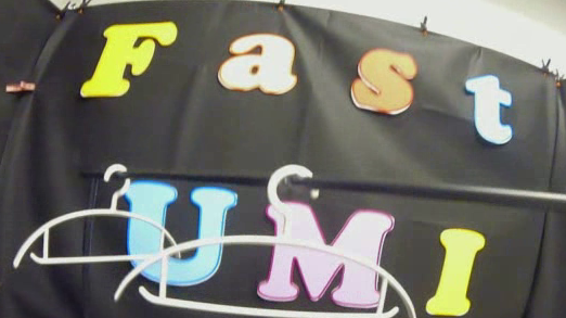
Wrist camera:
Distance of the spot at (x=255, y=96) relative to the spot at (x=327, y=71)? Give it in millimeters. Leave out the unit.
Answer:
228
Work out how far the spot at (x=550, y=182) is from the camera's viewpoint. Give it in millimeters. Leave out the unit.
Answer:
945
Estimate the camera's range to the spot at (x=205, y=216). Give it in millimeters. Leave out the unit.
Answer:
877
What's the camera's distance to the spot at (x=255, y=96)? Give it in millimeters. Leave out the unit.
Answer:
966
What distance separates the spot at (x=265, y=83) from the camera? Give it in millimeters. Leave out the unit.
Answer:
978
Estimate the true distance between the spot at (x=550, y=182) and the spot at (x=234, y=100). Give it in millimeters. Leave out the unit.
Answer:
1078
